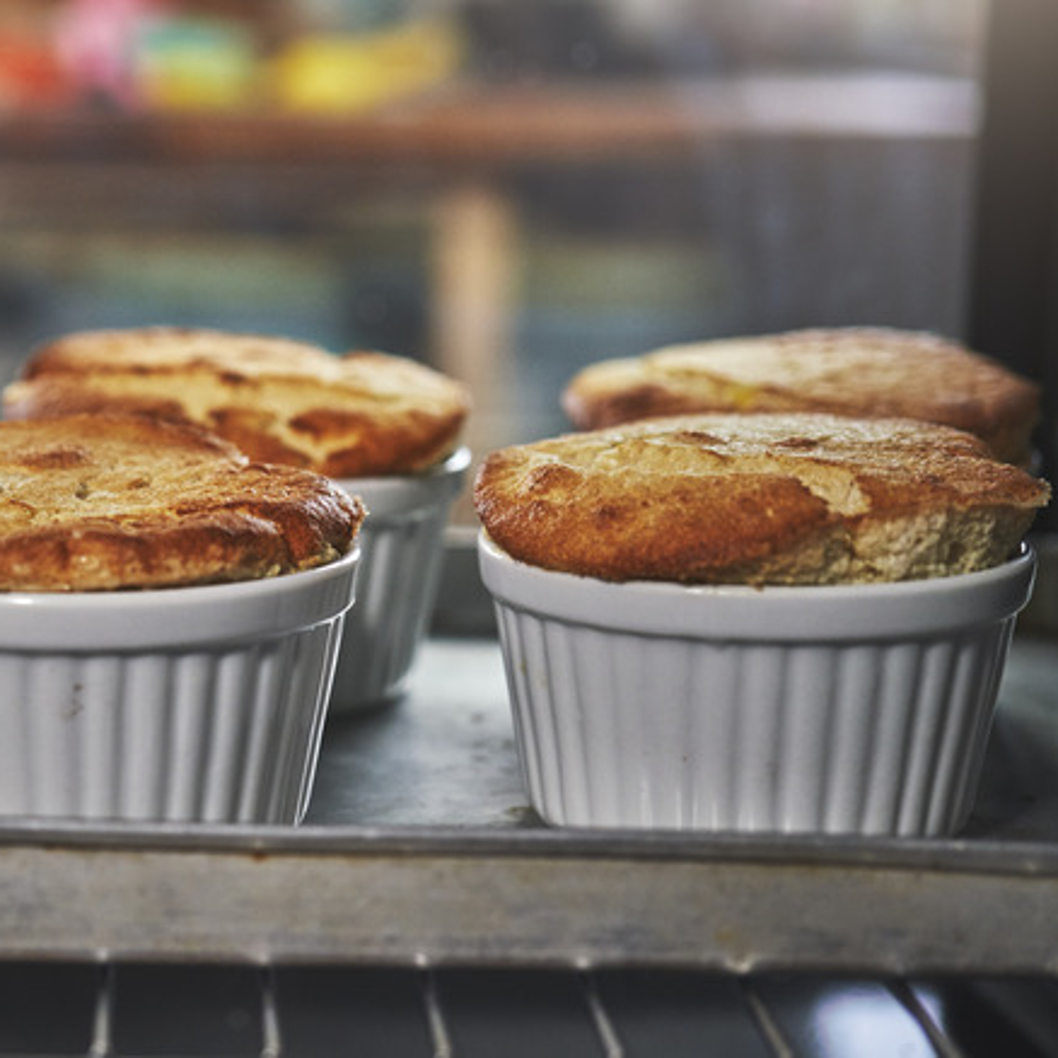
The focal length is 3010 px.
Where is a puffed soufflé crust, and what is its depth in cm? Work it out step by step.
Position in the image: (757, 501)
Edges: (477, 501), (1042, 501)
Span in pixels = 1042 - 477 = 565 px
True span ≈ 9.2 cm
Depth = focal length * true span / span in pixels = 3010 * 9.2 / 565 = 49.0 cm
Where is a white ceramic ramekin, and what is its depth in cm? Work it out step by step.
Position in the image: (754, 699)
Edges: (513, 694), (991, 704)
Span in pixels = sqrt((991 - 513)^2 + (704 - 694)^2) = 478 px
True span ≈ 7.8 cm
Depth = focal length * true span / span in pixels = 3010 * 7.8 / 478 = 49.1 cm
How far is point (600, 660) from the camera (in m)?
0.494
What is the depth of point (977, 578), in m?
0.485
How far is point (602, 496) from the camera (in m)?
0.495
